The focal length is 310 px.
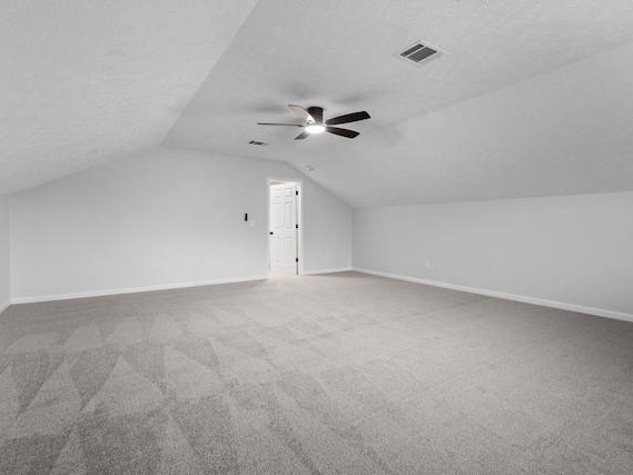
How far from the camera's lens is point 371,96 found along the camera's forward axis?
3.43 metres

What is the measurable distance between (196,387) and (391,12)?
2882 millimetres

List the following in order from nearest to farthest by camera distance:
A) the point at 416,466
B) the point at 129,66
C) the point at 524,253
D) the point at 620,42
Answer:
the point at 416,466 < the point at 129,66 < the point at 620,42 < the point at 524,253

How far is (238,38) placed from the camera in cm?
235

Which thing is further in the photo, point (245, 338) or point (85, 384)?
point (245, 338)

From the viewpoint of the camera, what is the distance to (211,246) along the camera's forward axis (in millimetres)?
6018

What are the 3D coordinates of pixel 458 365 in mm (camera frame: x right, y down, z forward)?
(1169, 1057, 2643)

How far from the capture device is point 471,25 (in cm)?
225

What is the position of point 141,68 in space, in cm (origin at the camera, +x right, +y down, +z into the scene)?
(-127, -123, 221)

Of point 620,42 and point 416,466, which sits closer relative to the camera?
point 416,466

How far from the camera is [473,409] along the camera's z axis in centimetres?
201

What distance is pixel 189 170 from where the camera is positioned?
18.8ft

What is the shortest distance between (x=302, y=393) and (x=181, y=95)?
297 centimetres

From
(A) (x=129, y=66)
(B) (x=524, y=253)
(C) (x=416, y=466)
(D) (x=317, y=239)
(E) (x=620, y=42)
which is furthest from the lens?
(D) (x=317, y=239)

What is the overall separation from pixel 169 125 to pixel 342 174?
3363 mm

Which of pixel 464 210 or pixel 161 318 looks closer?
pixel 161 318

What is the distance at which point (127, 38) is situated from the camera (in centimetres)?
174

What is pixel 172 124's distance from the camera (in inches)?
165

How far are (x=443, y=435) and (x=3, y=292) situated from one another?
545 centimetres

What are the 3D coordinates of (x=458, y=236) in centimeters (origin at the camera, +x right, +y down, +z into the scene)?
(252, -2, 570)

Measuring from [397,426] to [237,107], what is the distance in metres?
3.52

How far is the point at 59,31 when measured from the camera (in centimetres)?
137

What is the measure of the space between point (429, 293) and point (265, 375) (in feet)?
12.4
